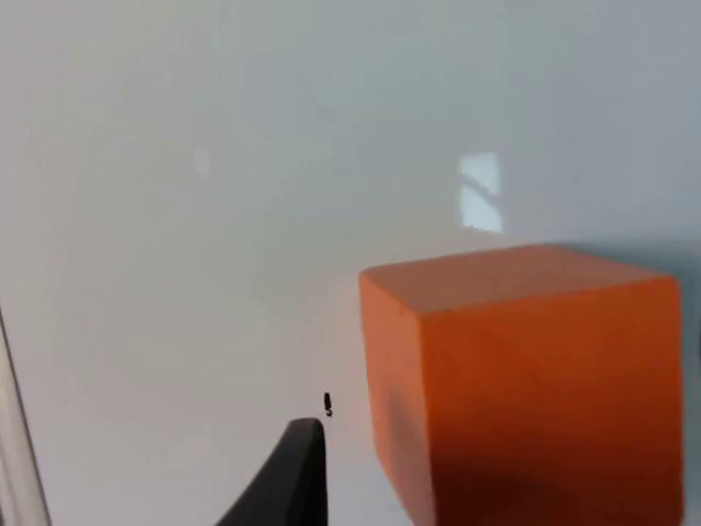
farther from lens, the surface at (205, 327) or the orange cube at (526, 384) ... The surface at (205, 327)
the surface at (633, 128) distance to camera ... 0.181 metres
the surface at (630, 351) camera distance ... 0.119 metres
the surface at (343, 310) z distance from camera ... 0.169 metres
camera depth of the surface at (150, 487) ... 0.163 metres
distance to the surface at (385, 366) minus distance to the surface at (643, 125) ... -0.037 metres
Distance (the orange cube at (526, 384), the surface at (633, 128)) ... 0.098 metres
